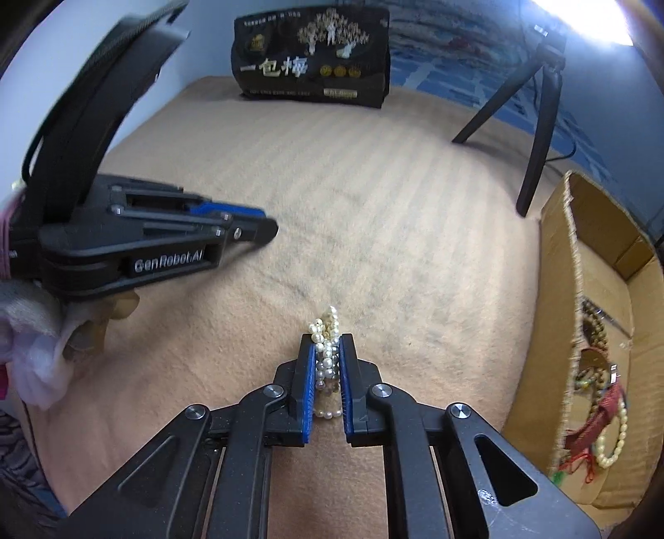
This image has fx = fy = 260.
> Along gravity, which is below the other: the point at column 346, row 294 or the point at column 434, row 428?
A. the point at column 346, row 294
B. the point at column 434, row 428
A
